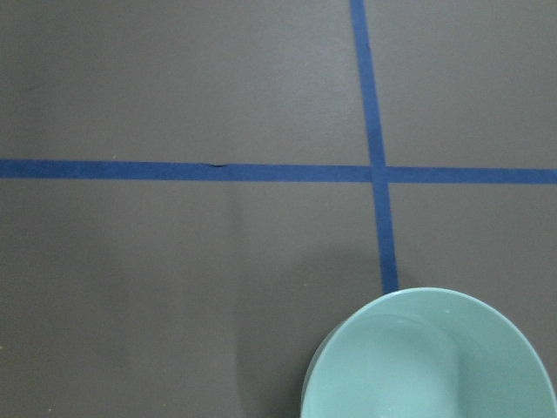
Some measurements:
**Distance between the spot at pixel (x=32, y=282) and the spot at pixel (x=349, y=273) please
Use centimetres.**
15.6

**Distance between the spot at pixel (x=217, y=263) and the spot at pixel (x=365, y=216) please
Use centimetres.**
8.2

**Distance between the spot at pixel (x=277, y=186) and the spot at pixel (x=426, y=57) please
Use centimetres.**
11.9

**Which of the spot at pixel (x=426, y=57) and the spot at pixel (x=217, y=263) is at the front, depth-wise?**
spot at pixel (x=217, y=263)

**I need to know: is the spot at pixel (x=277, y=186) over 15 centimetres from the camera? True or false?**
true

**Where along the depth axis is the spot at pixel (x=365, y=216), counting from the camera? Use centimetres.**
21.8

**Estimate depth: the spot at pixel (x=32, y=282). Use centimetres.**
19.2

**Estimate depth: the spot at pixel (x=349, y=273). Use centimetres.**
21.3

